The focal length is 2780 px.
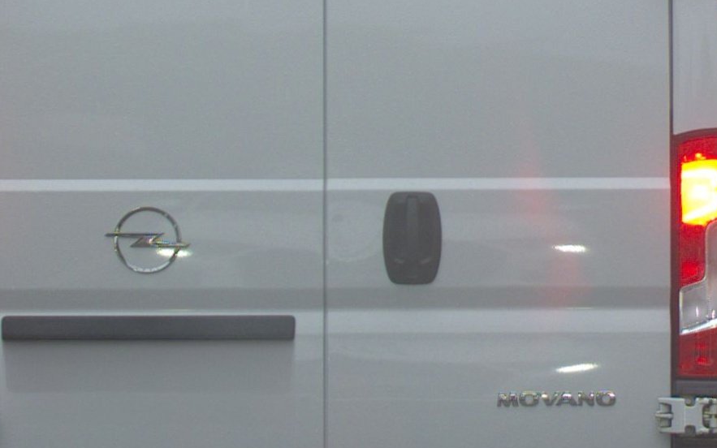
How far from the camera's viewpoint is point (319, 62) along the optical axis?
6.71 metres

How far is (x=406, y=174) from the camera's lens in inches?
263

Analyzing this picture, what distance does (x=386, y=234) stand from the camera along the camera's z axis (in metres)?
6.67

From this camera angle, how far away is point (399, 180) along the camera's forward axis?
21.9ft

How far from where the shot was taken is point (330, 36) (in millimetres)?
6678

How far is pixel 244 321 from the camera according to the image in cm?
670

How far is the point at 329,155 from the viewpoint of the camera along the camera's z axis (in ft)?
21.9

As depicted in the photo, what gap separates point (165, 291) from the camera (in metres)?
6.69

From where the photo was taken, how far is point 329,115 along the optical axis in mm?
6676
